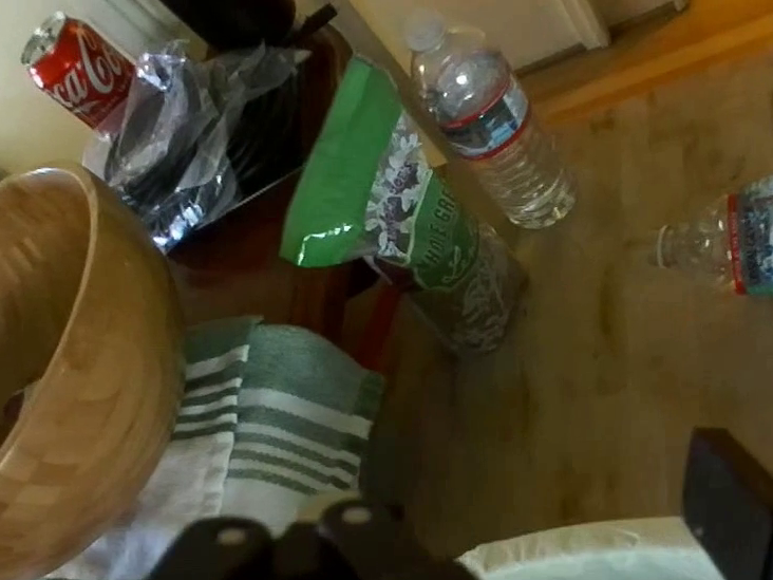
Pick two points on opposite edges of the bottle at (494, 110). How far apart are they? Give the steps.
Real span ≈ 5.8 cm
Edge pixels: (449, 140), (523, 92)
Span in the image = √((523 − 449)² + (140 − 92)²) = 88 px
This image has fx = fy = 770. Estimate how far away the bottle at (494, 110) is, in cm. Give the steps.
Depth = focal length × real span ÷ span in the image = 770 × 5.8 ÷ 88 = 50.8 cm
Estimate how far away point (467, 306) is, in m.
0.550
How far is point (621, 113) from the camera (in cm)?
62.4
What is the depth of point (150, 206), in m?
0.563
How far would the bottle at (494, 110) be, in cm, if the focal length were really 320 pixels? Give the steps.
Depth = focal length × real span ÷ span in the image = 320 × 5.8 ÷ 88 = 21.1 cm
